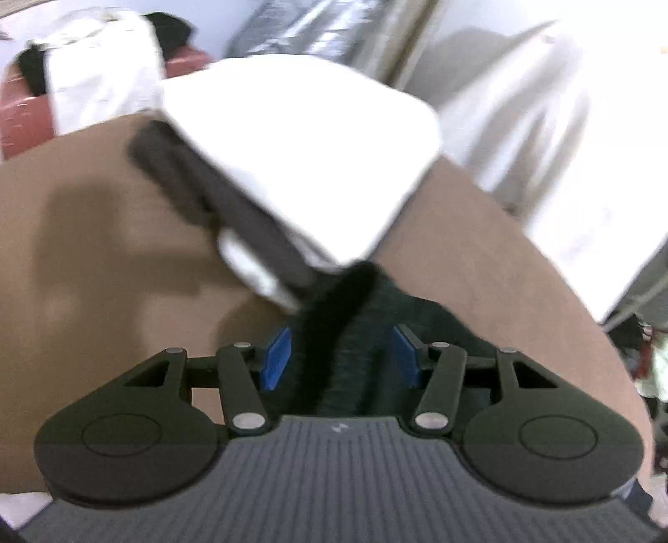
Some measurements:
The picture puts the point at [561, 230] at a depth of 73 centimeters.
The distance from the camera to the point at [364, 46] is 93 centimeters.
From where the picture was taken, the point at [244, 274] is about 30 centimeters away.
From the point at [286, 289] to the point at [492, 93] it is 89 centimeters.
